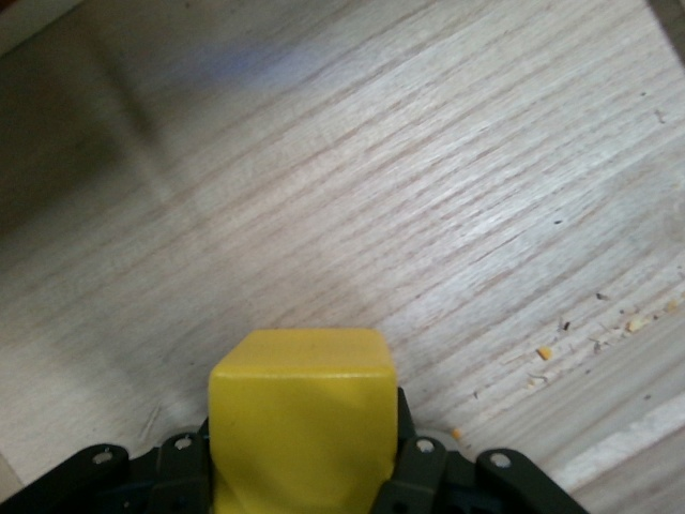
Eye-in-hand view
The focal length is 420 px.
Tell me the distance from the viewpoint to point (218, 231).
Roughly 6.0 inches from the viewpoint.
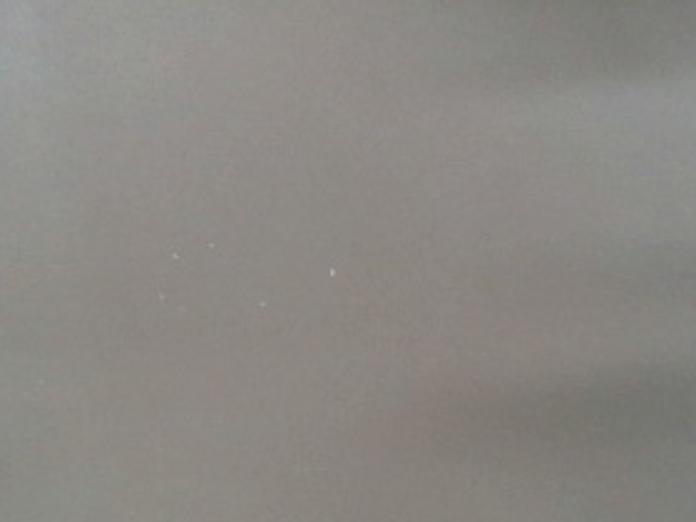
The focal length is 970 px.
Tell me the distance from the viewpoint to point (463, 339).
Roughly 22.2 inches from the viewpoint.
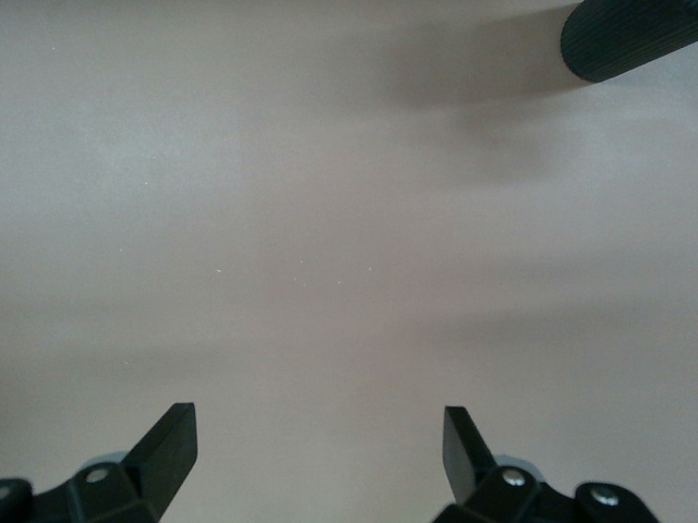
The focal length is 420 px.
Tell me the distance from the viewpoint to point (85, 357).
Roughly 22.8 inches from the viewpoint.
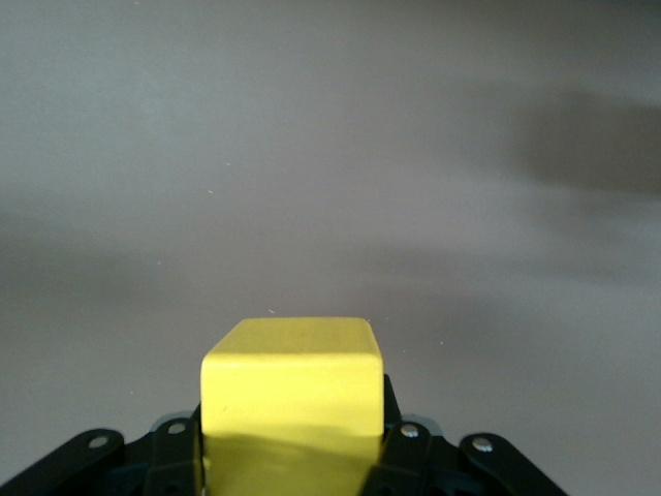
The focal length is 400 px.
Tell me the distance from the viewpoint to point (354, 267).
Roughly 17.3 inches from the viewpoint.
